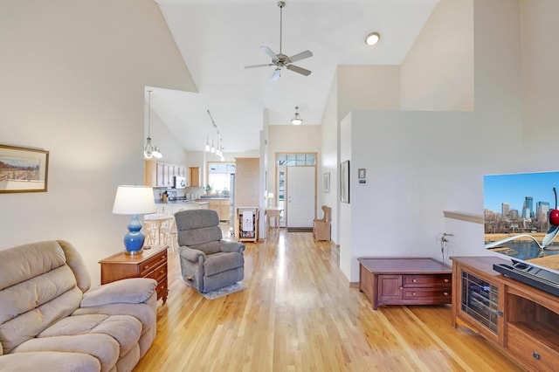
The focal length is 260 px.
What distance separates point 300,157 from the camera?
823 centimetres

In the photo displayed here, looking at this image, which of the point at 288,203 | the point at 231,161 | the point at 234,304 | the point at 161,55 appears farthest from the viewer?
the point at 231,161

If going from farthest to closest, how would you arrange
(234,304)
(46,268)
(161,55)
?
(161,55) > (234,304) > (46,268)

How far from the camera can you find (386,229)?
3.62m

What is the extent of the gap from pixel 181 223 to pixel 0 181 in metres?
1.91

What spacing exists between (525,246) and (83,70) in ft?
14.7

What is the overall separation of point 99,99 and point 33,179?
3.76 ft

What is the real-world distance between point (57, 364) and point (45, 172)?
1810 mm

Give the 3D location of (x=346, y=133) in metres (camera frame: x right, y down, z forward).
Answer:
(1.04, -0.82, 3.97)

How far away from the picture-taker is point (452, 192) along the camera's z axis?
3.57 metres

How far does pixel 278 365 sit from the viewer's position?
2070mm

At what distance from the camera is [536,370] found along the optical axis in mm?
1769

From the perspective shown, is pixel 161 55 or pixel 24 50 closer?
pixel 24 50

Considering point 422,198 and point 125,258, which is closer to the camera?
point 125,258

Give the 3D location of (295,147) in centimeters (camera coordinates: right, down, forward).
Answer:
(51, -123, 809)

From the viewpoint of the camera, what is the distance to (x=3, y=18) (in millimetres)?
2070

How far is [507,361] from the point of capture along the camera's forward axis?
213 centimetres

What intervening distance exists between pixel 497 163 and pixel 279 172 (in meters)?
5.57

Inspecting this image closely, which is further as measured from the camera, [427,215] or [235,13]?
[235,13]

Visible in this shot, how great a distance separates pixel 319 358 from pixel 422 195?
256 centimetres

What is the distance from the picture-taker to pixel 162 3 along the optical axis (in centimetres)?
408

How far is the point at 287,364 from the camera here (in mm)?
2084

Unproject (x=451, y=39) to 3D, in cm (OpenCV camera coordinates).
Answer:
(273, -233, 407)
